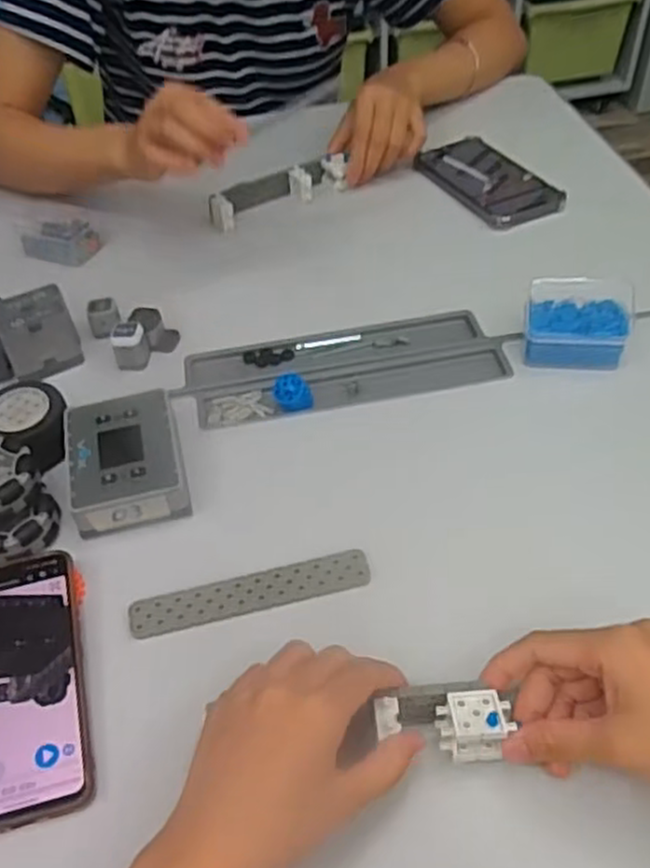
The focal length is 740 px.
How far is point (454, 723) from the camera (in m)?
0.368
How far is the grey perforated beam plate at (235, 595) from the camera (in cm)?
45.7
